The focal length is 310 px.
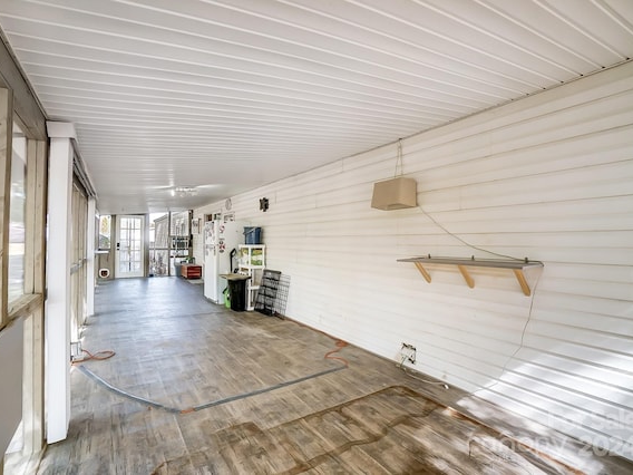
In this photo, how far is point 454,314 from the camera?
10.5 ft

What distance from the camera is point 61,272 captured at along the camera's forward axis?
245 centimetres

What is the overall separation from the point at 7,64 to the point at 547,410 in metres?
4.30

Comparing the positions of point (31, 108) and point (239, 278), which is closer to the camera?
point (31, 108)

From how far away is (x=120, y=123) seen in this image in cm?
290

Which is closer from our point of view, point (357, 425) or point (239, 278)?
point (357, 425)

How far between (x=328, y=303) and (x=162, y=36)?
160 inches

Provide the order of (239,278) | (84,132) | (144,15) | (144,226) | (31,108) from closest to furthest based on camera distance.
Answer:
(144,15) < (31,108) < (84,132) < (239,278) < (144,226)

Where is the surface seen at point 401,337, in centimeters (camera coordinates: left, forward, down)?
(-100, 375, 118)

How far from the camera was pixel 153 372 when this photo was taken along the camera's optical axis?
3458mm

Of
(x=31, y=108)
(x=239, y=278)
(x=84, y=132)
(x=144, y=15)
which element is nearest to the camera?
(x=144, y=15)

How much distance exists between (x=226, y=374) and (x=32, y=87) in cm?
306

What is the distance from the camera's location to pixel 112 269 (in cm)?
1182

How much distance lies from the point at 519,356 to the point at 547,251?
92 centimetres

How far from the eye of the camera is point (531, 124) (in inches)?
105

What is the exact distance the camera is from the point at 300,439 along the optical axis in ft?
7.69

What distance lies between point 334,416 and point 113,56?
3058mm

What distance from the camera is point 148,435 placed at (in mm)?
2359

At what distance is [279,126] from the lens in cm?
320

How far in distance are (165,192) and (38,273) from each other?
5531 mm

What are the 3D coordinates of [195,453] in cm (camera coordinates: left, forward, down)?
(85, 217, 151)

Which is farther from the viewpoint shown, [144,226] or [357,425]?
[144,226]

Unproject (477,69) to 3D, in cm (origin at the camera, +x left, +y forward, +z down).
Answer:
(-112, 223, -118)
